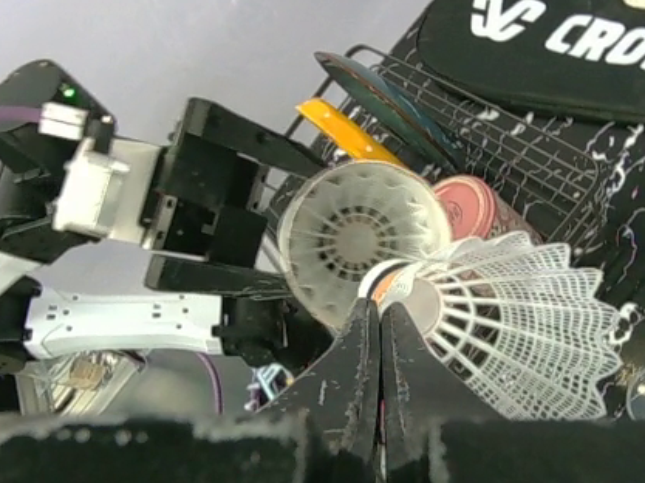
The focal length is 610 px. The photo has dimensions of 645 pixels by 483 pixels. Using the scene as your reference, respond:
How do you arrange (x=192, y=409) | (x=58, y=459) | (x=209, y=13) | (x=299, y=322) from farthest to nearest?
(x=192, y=409) → (x=209, y=13) → (x=299, y=322) → (x=58, y=459)

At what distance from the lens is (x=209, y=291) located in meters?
0.382

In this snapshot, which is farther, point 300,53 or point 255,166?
point 300,53

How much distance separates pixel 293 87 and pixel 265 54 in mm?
68

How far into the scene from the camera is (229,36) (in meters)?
0.841

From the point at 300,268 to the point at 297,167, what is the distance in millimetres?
160

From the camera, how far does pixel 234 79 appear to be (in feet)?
2.881

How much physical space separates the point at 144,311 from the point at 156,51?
0.355 m

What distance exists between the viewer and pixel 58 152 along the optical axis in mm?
398

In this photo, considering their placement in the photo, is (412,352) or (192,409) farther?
(192,409)

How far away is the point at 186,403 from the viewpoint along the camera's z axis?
0.894m

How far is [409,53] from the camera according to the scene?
34.66 inches

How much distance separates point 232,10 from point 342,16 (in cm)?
16.6

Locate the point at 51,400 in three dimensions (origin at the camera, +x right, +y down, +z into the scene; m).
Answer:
(-0.483, 0.285, 1.147)

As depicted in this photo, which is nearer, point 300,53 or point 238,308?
point 238,308

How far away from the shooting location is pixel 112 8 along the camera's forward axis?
0.763 m

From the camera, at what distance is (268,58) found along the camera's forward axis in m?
0.880

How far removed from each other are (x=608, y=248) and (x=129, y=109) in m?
0.630

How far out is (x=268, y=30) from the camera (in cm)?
85.6

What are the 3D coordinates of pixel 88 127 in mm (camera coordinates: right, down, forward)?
(-120, -59, 327)

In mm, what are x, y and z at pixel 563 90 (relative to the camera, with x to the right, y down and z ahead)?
(275, -173, 663)

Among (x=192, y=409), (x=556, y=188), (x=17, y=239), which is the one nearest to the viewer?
(x=17, y=239)

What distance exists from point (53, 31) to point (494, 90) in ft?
1.756
